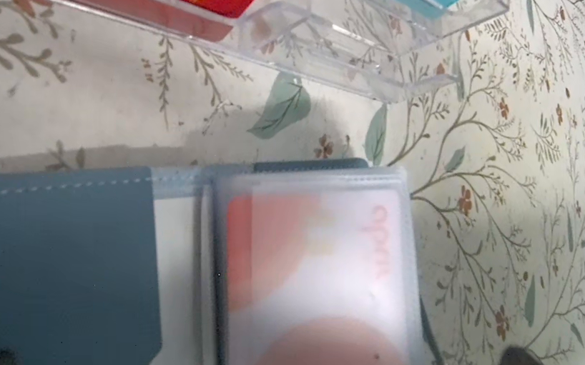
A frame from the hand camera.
The surface at (512, 138) has a depth from the camera of 13 inches.
The segment joining the surface at (129, 261) and the surface at (512, 138) has a length of 12 inches.
Between the surface at (174, 247) and the surface at (453, 4), the one closer to the camera is the surface at (174, 247).
